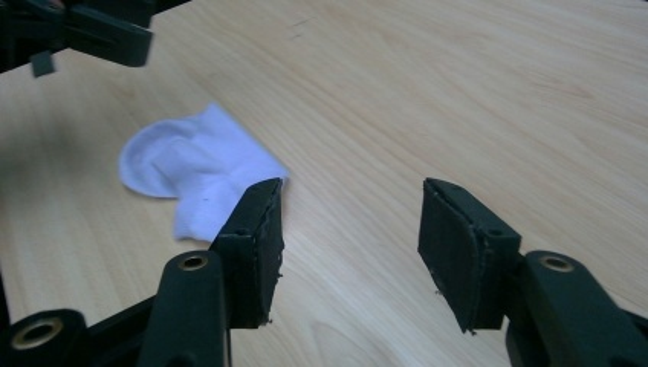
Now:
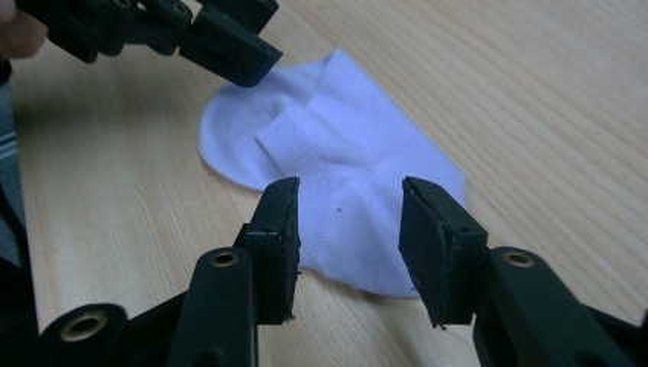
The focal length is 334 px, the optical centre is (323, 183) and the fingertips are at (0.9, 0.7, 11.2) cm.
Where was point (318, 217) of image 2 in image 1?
[194, 205]
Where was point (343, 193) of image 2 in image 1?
[209, 190]
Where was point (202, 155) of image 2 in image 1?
[121, 179]
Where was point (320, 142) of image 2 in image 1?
[194, 161]
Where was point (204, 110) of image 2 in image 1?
[121, 150]
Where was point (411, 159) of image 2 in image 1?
[254, 165]
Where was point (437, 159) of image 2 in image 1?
[270, 163]
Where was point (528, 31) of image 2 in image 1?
[347, 77]
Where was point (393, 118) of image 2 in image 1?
[245, 142]
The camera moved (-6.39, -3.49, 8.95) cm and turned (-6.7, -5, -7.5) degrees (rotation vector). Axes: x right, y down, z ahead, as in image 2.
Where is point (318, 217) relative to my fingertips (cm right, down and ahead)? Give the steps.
Match in image 1: (194, 205)
Lens distortion: small
Without the rotation = (194, 205) rotated by (6.7, 5, 7.5) degrees = (227, 151)
Disparity in x = 227 - 318 = -91 px
Pixels from centre = 227 - 323 = -96 px
Depth = (focal length · move right - pixels from centre · move ahead) / disparity = (334 · (-6.39) - (-96) · 8.95) / (-91) = (-2134.26 - (-859.2)) / (-91) = -1275.06 / (-91) = 14.0 cm
Right of the camera = (x - centre x) · depth / focal length = (318 - 323) · 14.0 / 334 = -0.2 cm
Down from the camera = (y - centre y) · depth / focal length = (217 - 183) · 14.0 / 334 = 1.4 cm
Offset = (right, down, depth) - fingertips = (-0.2, 1.4, 14.0) - (0.9, 0.7, 11.2) = (-1.1, 0.7, 2.8) cm
Between the fingers? no
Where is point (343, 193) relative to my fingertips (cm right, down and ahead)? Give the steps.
Match in image 1: (209, 190)
Lens distortion: small
Without the rotation = (209, 190) rotated by (6.7, 5, 7.5) degrees = (243, 138)
Disparity in x = 243 - 343 = -100 px
Pixels from centre = 243 - 323 = -80 px
Depth = (focal length · move right - pixels from centre · move ahead) / disparity = (334 · (-6.39) - (-80) · 8.95) / (-100) = (-2134.26 - (-716)) / (-100) = -1418.26 / (-100) = 14.2 cm
Right of the camera = (x - centre x) · depth / focal length = (343 - 323) · 14.2 / 334 = 0.9 cm
Down from the camera = (y - centre y) · depth / focal length = (193 - 183) · 14.2 / 334 = 0.4 cm
Offset = (right, down, depth) - fingertips = (0.9, 0.4, 14.2) - (0.9, 0.7, 11.2) = (0.0, -0.3, 3.0) cm
Between the fingers? no
